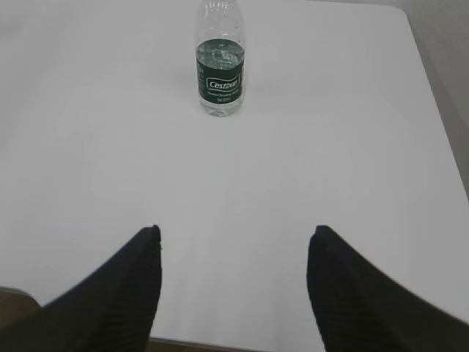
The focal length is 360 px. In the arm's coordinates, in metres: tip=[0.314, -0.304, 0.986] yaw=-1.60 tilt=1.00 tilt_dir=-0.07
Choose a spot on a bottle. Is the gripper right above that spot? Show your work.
Bottle: pixel (220, 39)
Going straight down, the gripper lands at: (212, 336)
Error right in the image ≈ 0.004 m
Error up in the image ≈ 0.287 m
Image right, in the arm's axes = (cos(yaw), sin(yaw)) = (cos(-1.60), sin(-1.60)) = (-0.029, -1.000)
Image up, in the arm's axes = (-sin(yaw), cos(yaw)) = (1.000, -0.029)
Move = error right × image right + error up × image up = 0.004 × (-0.029, -1.000) + 0.287 × (1.000, -0.029) = (0.287, -0.012) m
Target = tip + move = (0.314, -0.304) + (0.287, -0.012) = (0.601, -0.316) m
Distance to move = √(0.287² + (-0.012)²) = 0.287 m
Lined up (within 0.02 m)? 0.287 ≥ 0.02, so no
